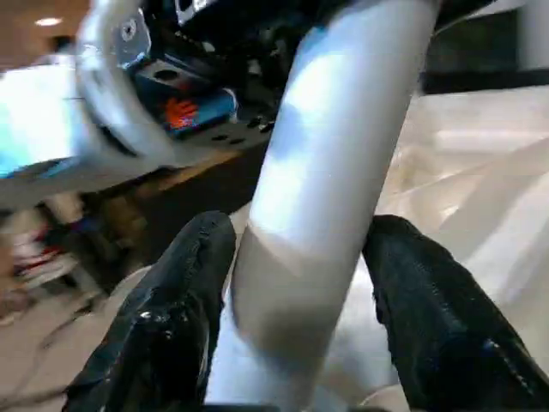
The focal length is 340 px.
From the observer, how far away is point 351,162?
9.0 cm

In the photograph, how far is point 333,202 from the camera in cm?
8.9

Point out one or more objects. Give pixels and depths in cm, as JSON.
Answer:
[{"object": "shaft", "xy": [334, 172], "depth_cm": 9.0}]

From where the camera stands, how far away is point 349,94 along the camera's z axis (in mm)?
91

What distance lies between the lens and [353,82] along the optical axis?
91mm

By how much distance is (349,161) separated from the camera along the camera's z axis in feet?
0.295

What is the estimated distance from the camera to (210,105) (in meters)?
0.133
